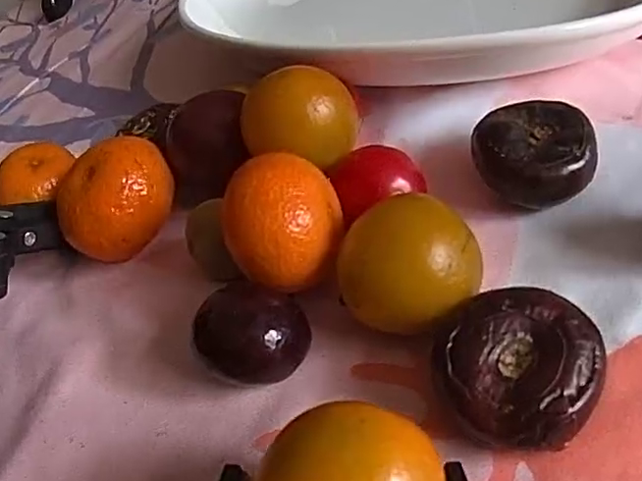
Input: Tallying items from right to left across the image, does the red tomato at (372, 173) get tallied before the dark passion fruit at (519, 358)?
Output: no
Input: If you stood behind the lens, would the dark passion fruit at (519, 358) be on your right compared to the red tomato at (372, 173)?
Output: yes
